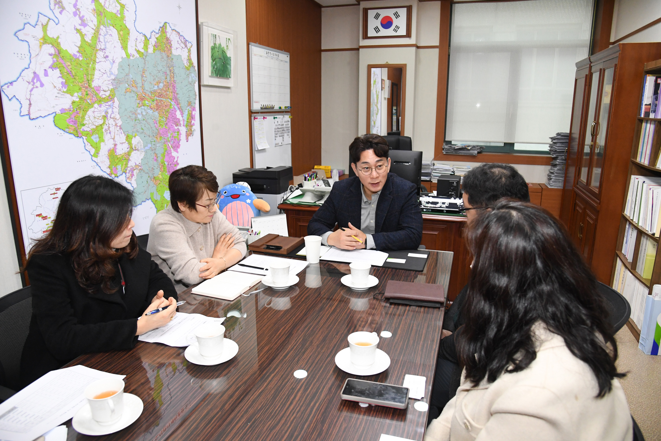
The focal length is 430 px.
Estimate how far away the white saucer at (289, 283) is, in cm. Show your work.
Edge pixels: (261, 281), (299, 280)
Real size ≈ 15.3 cm
Apparent size = sqrt((299 - 261)^2 + (281 - 280)^2) = 38 px
Distance from the camera = focal length * real size / apparent size = 430 * 15.3 / 38 = 173.1 cm
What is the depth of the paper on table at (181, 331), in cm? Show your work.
Edge pixels: (138, 338), (224, 318)
Real size ≈ 28.5 cm
Apparent size = sqrt((224 - 138)^2 + (338 - 318)^2) = 88 px
Distance from the camera = focal length * real size / apparent size = 430 * 28.5 / 88 = 139.3 cm
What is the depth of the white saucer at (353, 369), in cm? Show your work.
Edge pixels: (335, 360), (390, 363)
Real size ≈ 15.1 cm
Apparent size = sqrt((390 - 335)^2 + (363 - 360)^2) = 55 px
Distance from the camera = focal length * real size / apparent size = 430 * 15.1 / 55 = 118.1 cm
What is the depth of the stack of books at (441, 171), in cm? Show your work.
Edge pixels: (430, 180), (454, 171)
Real size ≈ 31.2 cm
Apparent size = sqrt((454 - 430)^2 + (180 - 171)^2) = 26 px
Distance from the camera = focal length * real size / apparent size = 430 * 31.2 / 26 = 516.0 cm
